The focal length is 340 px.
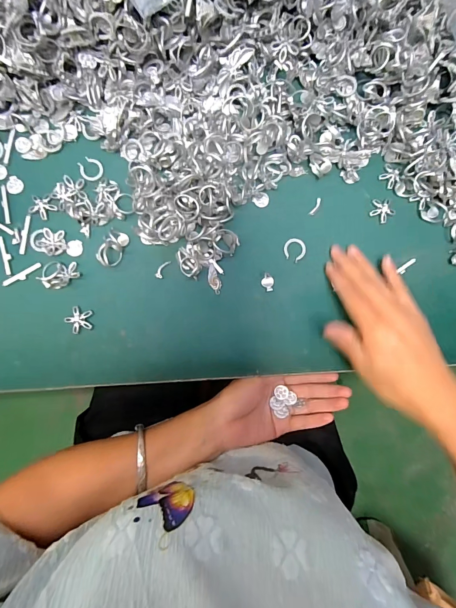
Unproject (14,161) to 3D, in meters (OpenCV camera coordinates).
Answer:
(-0.203, -0.136, 0.325)

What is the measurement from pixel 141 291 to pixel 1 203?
155mm

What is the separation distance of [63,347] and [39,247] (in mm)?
97

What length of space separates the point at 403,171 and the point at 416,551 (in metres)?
1.20

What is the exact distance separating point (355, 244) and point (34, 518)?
1.199 feet

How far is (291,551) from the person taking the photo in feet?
0.63

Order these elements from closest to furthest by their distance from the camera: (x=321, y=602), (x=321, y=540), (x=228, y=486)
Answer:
1. (x=321, y=602)
2. (x=321, y=540)
3. (x=228, y=486)

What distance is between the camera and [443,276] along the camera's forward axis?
1.118 ft

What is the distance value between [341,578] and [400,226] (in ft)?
0.98

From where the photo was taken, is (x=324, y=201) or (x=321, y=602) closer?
(x=321, y=602)

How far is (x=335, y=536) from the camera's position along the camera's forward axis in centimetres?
20.3

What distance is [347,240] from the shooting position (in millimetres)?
338

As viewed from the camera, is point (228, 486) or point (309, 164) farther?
point (309, 164)

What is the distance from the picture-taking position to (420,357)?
0.931 feet

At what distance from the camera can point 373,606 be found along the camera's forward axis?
0.577ft

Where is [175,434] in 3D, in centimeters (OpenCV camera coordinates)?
(-5.1, 12.7, 33.1)

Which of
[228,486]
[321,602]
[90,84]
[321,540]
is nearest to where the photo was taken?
[321,602]

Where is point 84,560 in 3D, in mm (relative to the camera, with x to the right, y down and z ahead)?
(-77, 138, 183)

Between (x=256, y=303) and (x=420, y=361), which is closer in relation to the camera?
(x=420, y=361)

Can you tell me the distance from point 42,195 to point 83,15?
0.503 feet

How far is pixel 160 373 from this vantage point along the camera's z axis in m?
0.32

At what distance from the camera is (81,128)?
0.33 m

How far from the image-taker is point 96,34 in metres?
0.30
